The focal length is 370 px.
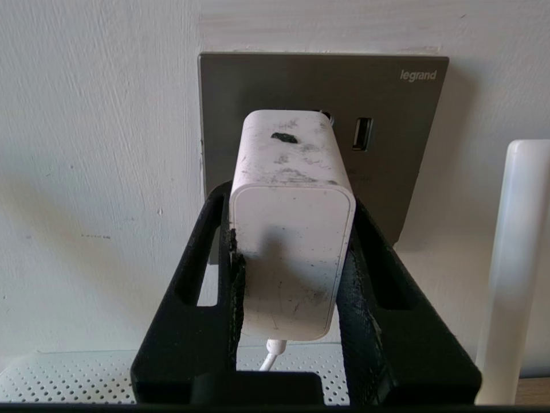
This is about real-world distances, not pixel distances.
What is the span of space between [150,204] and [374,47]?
0.355 ft

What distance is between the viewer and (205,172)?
0.482 feet

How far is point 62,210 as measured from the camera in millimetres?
154

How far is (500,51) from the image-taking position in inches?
5.74

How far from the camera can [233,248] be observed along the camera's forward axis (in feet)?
0.312

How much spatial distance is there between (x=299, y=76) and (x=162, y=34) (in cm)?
5.0

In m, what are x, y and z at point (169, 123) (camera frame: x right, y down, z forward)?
(-0.041, -0.032, 0.143)

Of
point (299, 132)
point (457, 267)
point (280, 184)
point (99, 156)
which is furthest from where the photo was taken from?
point (457, 267)

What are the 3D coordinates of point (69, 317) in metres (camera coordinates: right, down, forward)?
(-0.105, 0.057, 0.182)

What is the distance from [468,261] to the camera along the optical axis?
0.195 metres

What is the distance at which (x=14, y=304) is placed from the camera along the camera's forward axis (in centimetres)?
17.5

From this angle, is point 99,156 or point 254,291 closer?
point 254,291

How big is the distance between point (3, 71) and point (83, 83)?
1.10 inches

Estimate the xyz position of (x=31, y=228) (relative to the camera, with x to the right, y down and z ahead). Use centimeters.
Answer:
(-10.7, 0.9, 15.6)

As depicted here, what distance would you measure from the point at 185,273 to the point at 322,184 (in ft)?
0.125

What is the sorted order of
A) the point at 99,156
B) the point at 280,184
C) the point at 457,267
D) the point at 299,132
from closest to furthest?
the point at 280,184, the point at 299,132, the point at 99,156, the point at 457,267

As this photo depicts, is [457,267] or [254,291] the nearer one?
[254,291]

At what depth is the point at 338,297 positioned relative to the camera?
0.348 feet

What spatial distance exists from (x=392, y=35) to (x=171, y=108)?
85 millimetres

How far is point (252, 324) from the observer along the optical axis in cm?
11.3

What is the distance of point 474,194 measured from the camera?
17.6 cm

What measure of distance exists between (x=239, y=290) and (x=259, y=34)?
9.0 centimetres
